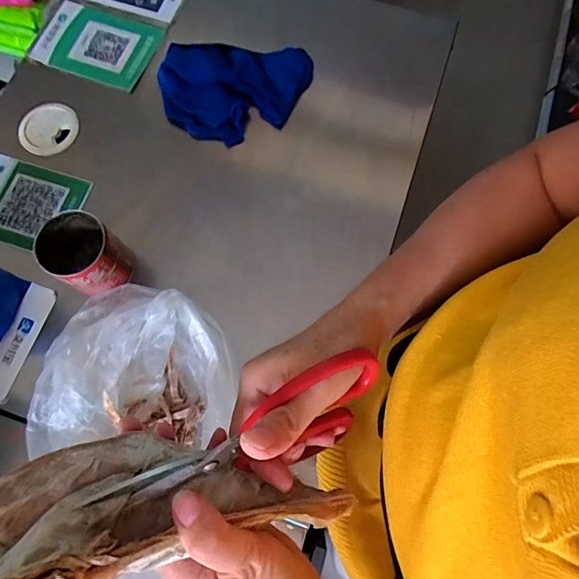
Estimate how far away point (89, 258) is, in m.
0.378
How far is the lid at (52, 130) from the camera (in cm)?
48.9
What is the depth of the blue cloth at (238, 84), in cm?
48.6
